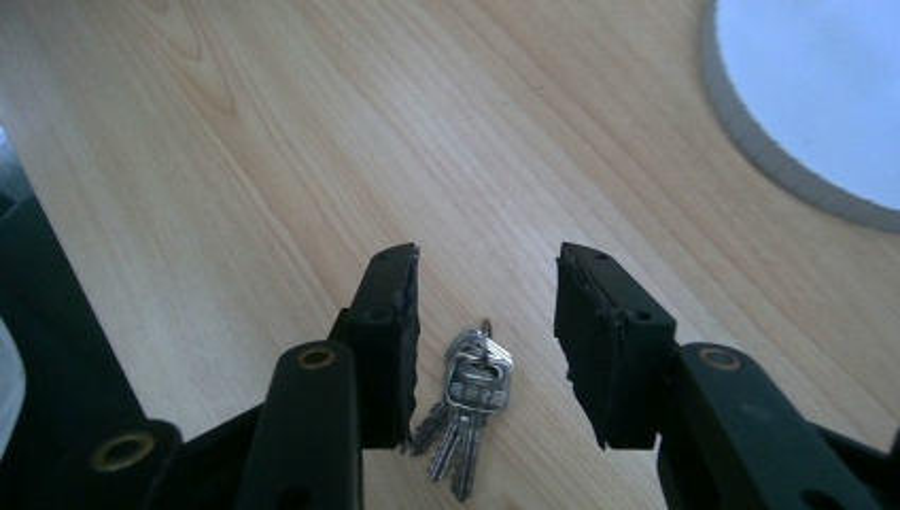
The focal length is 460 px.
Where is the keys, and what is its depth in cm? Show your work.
Location: (468, 396)
Opposite edges: (435, 481), (491, 341)
Span in pixels = sqrt((491 - 435)**2 + (481 - 341)**2) = 151 px
Real span ~ 5.7 cm
Depth = focal length * real span / span in pixels = 460 * 5.7 / 151 = 17.4 cm
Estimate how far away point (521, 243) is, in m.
0.197
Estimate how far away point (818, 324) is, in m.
0.180
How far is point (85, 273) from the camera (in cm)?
20.6
